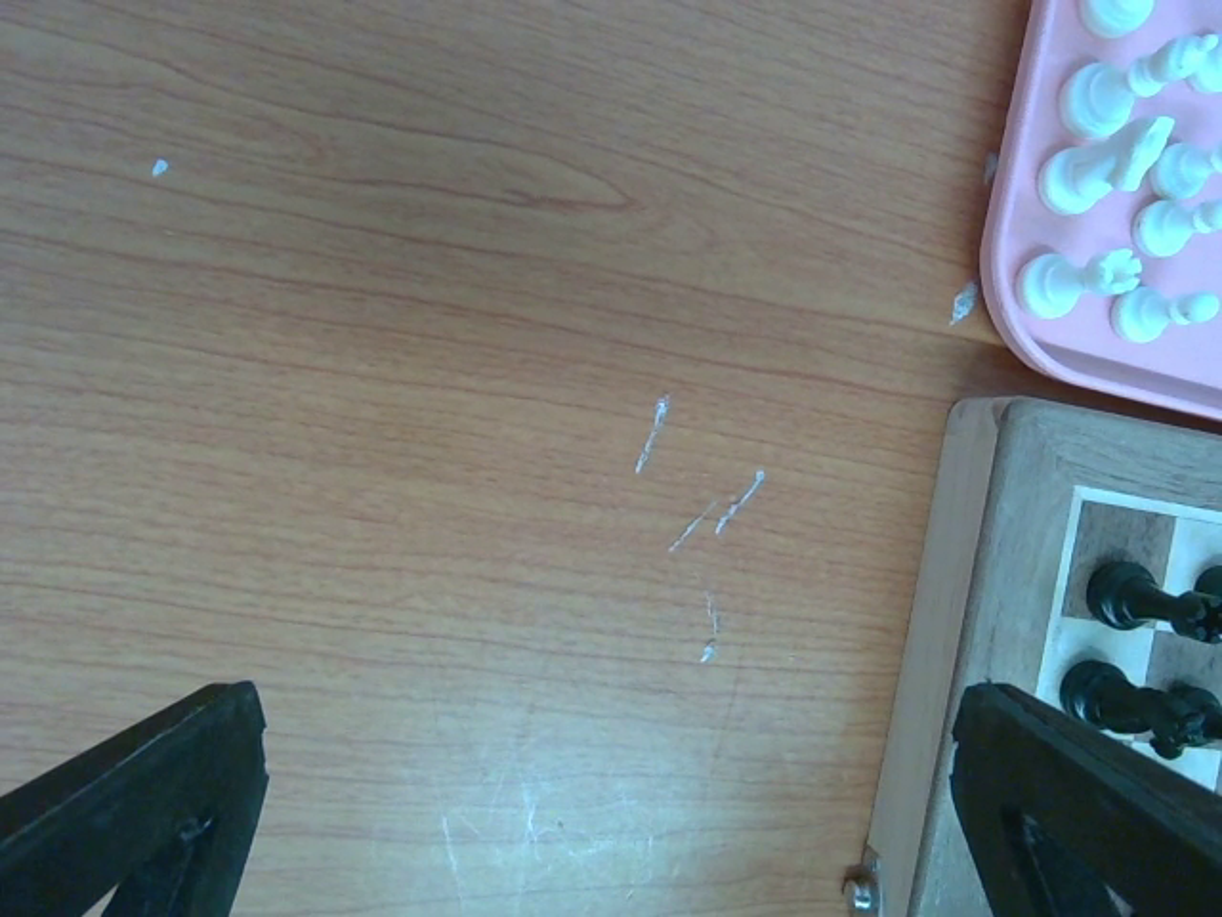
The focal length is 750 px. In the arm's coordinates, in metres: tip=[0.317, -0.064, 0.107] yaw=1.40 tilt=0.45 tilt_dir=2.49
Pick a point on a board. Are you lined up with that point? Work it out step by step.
Board: pixel (1051, 491)
Going straight down, the gripper lands at: (526, 585)
Offset right in the image ≈ 0.131 m
Offset up in the image ≈ 0.023 m
Image right, in the arm's axes = (cos(yaw), sin(yaw)) = (cos(1.40), sin(1.40)) = (0.170, 0.985)
Image up, in the arm's axes = (-sin(yaw), cos(yaw)) = (-0.985, 0.170)
Move = offset right × image right + offset up × image up = 0.131 × (0.170, 0.985) + 0.023 × (-0.985, 0.170) = (0.000, 0.133) m
Goal = tip + move = (0.317, -0.064) + (0.000, 0.133) = (0.317, 0.069) m
Length of the move = √(0.000² + 0.133²) = 0.133 m
Lined up (within 0.02 m)? 0.133 ≥ 0.02, so no
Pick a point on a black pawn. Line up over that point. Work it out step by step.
Black pawn: pixel (1127, 597)
Going straight down, the gripper lands at: (526, 585)
Offset right in the image ≈ 0.147 m
Offset up in the image ≈ -0.003 m
Image right, in the arm's axes = (cos(yaw), sin(yaw)) = (cos(1.40), sin(1.40)) = (0.170, 0.985)
Image up, in the arm's axes = (-sin(yaw), cos(yaw)) = (-0.985, 0.170)
Move = offset right × image right + offset up × image up = 0.147 × (0.170, 0.985) + (-0.003) × (-0.985, 0.170) = (0.028, 0.144) m
Goal = tip + move = (0.317, -0.064) + (0.028, 0.144) = (0.345, 0.080) m
Length of the move = √(0.028² + 0.144²) = 0.147 m
Lined up already (within 0.02 m)? 0.147 ≥ 0.02, so no
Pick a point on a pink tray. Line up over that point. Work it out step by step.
Pink tray: pixel (1173, 371)
Going straight down, the gripper lands at: (526, 585)
Offset right in the image ≈ 0.191 m
Offset up in the image ≈ 0.055 m
Image right, in the arm's axes = (cos(yaw), sin(yaw)) = (cos(1.40), sin(1.40)) = (0.170, 0.985)
Image up, in the arm's axes = (-sin(yaw), cos(yaw)) = (-0.985, 0.170)
Move = offset right × image right + offset up × image up = 0.191 × (0.170, 0.985) + 0.055 × (-0.985, 0.170) = (-0.022, 0.197) m
Goal = tip + move = (0.317, -0.064) + (-0.022, 0.197) = (0.295, 0.133) m
Length of the move = √((-0.022)² + 0.197²) = 0.198 m
Lined up already (within 0.02 m)? 0.198 ≥ 0.02, so no
